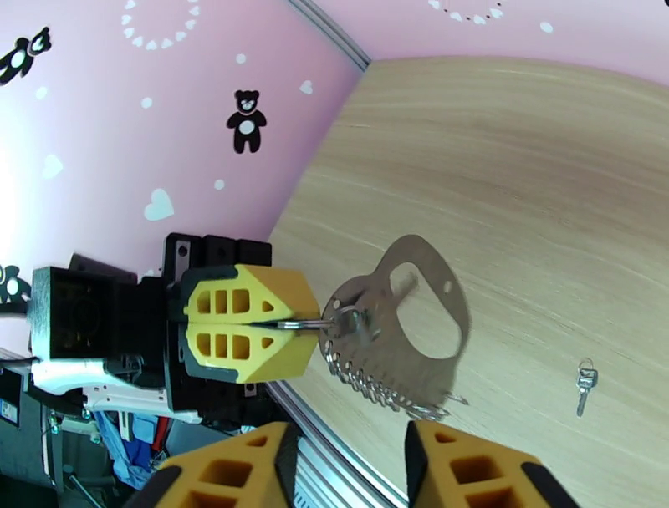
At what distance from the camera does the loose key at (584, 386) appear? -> Around 29.4 cm.
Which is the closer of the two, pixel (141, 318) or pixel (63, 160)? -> Pixel (141, 318).
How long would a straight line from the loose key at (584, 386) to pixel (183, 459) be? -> Around 38.4 cm.
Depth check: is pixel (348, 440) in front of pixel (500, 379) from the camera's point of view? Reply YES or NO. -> NO.
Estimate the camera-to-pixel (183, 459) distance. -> Around 6.6 cm.
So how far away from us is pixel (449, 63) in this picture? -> Around 59.5 cm.
